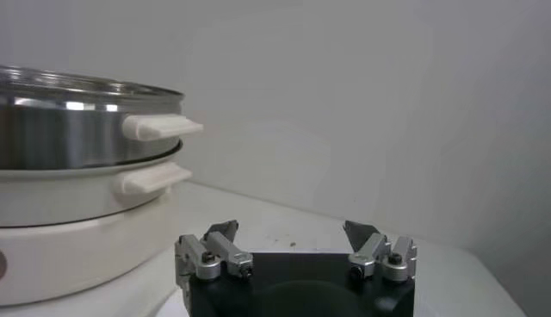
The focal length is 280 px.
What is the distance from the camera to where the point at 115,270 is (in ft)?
1.076

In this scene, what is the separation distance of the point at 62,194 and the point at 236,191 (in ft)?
1.344

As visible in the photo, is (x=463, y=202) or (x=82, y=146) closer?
(x=82, y=146)

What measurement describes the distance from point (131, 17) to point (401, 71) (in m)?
0.607

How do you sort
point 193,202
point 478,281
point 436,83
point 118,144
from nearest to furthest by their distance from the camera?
point 118,144, point 478,281, point 436,83, point 193,202

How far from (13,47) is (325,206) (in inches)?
36.17

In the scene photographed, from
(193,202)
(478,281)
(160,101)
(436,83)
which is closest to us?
(160,101)

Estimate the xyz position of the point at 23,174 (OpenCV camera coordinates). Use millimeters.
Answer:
(-222, 13, 244)

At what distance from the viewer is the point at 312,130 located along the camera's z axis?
586 millimetres

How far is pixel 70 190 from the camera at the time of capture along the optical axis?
271 millimetres

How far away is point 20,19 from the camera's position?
73.2 centimetres

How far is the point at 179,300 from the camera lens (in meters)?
0.291

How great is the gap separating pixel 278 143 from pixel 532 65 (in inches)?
18.27

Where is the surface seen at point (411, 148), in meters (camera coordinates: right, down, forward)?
(0.256, -0.022, 0.543)

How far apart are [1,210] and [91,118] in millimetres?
112

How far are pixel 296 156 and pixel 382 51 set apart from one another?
0.861ft

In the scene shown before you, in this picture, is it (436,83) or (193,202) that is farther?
(193,202)

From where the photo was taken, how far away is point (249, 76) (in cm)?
59.9

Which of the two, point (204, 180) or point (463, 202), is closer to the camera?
point (463, 202)

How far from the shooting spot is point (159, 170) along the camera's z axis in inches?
12.99

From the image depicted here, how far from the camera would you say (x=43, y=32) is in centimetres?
72.1

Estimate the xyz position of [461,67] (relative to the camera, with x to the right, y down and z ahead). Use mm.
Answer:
(322, -163, 494)

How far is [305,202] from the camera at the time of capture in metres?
0.623
